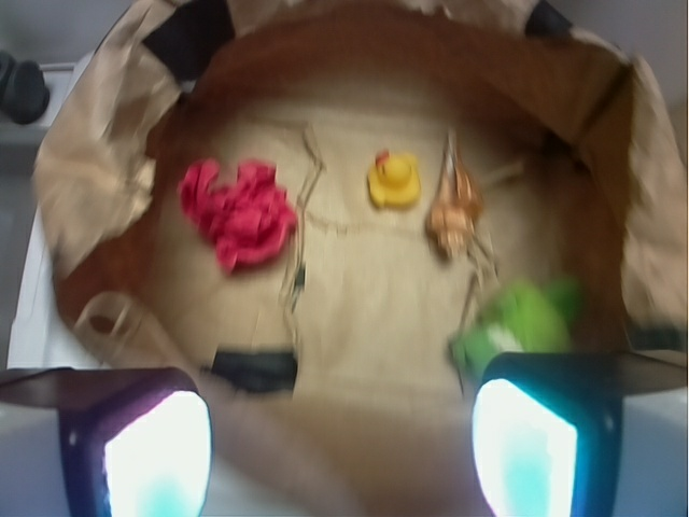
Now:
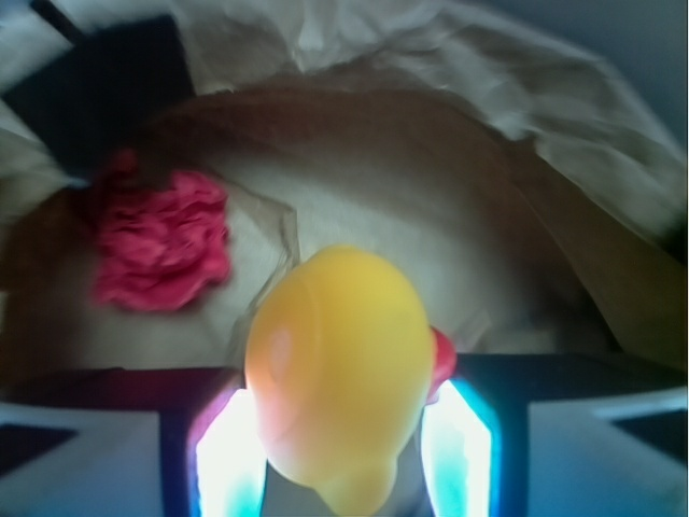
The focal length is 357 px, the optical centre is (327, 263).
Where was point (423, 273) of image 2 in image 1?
[415, 150]
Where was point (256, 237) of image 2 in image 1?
[288, 154]
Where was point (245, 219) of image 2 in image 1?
[278, 143]
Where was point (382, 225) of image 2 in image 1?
[375, 124]
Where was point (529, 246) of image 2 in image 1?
[487, 107]
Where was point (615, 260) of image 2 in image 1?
[524, 69]
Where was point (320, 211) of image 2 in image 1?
[328, 125]
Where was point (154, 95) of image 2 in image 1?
[217, 35]
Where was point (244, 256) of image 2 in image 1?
[283, 169]
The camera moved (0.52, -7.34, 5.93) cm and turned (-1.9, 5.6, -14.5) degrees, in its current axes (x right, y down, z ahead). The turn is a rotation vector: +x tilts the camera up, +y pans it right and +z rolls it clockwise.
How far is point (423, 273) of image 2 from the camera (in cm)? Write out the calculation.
In image 1: (415, 150)
Lens distortion: small
Corrected for the turn = (415, 150) rotated by (1.9, -5.6, 14.5) degrees = (406, 161)
Parallax in y = 161 − 273 = -112 px
Pixels from centre = 161 − 263 = -102 px
Depth = (focal length × move down − pixels from centre × move ahead) ÷ parallax = (357 × (-7.34) − (-102) × 5.93) ÷ (-112) = (-2620.38 − (-604.86)) ÷ (-112) = -2015.52 ÷ (-112) = 18.0 cm
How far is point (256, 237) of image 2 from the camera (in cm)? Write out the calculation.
In image 1: (288, 154)
Lens distortion: small
Corrected for the turn = (288, 154) rotated by (1.9, -5.6, 14.5) degrees = (283, 129)
Parallax in y = 129 − 237 = -108 px
Pixels from centre = 129 − 263 = -134 px
Depth = (focal length × move down − pixels from centre × move ahead) ÷ parallax = (357 × (-7.34) − (-134) × 5.93) ÷ (-108) = (-2620.38 − (-794.62)) ÷ (-108) = -1825.76 ÷ (-108) = 16.9 cm
